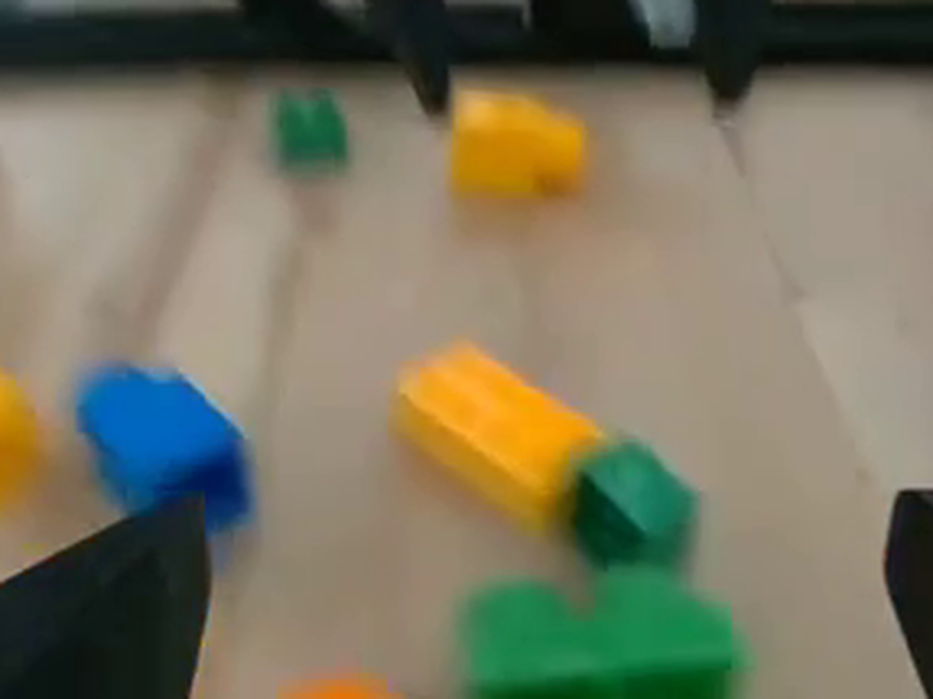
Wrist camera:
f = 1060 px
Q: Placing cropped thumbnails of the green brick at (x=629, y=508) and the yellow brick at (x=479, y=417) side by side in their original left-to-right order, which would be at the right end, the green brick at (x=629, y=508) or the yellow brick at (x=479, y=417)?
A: The green brick
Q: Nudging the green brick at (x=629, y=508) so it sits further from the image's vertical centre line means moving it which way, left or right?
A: Right
